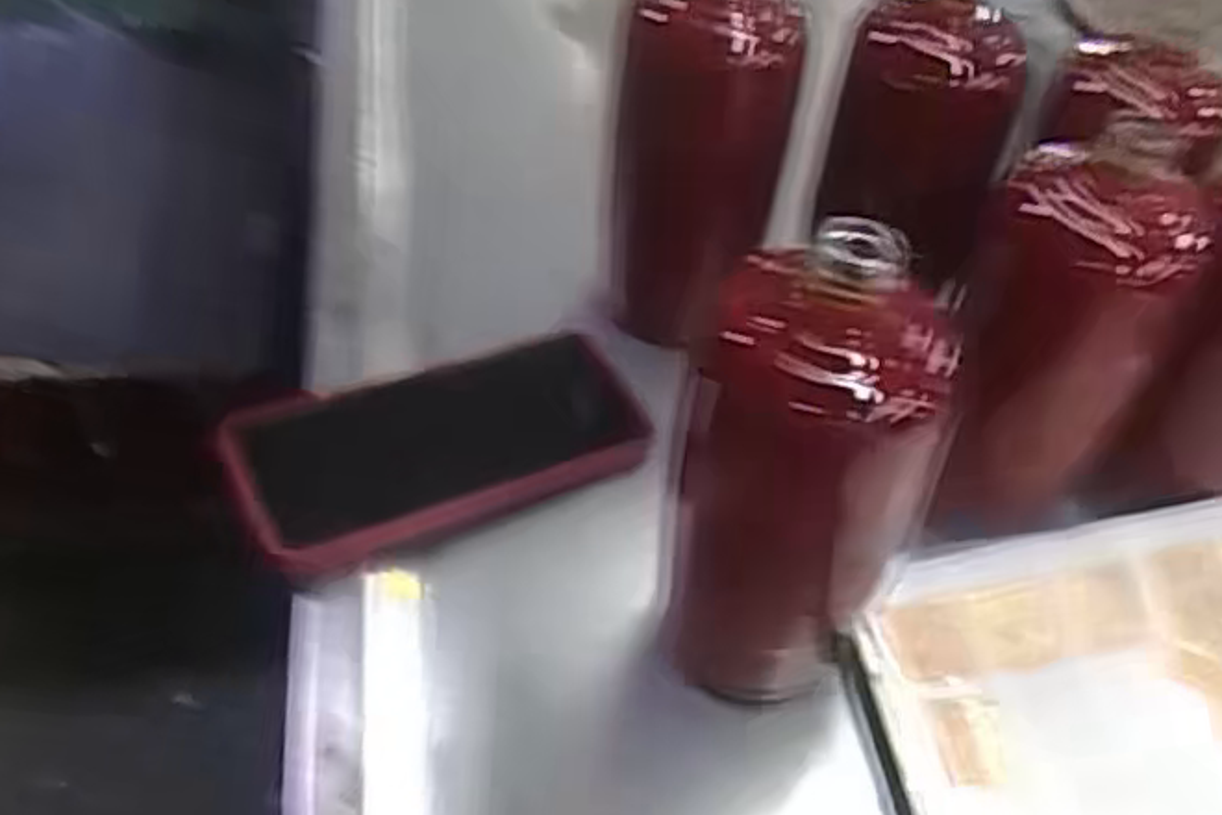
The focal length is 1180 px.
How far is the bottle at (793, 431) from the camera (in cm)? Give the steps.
Edges: (846, 216), (774, 701)
Actual span ≈ 16.8 cm
Apparent span = √((846 - 774)² + (701 - 216)²) = 490 px
Depth = focal length × actual span / apparent span = 1180 × 16.8 / 490 = 40.5 cm
